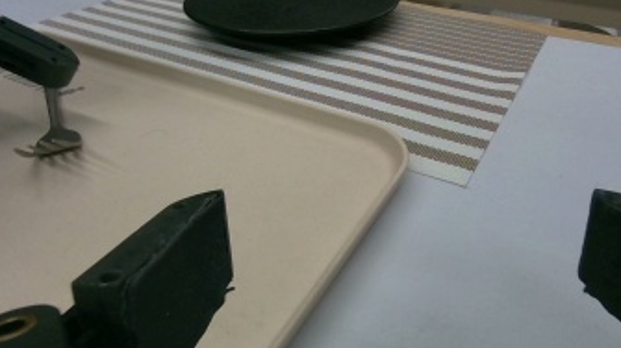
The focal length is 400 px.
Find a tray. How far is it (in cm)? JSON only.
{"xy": [186, 134], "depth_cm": 24.5}
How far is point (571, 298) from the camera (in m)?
0.165
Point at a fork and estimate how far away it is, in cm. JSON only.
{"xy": [60, 139], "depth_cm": 23.3}
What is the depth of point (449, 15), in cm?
42.5
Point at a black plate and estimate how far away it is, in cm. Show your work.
Pixel: (293, 0)
Endpoints: (184, 2), (397, 2)
Span in pixels = 397 - 184 = 213 px
Real span: about 20.2 cm
Distance from the camera = focal length * real span / span in pixels = 400 * 20.2 / 213 = 37.9 cm
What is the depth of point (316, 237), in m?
0.184
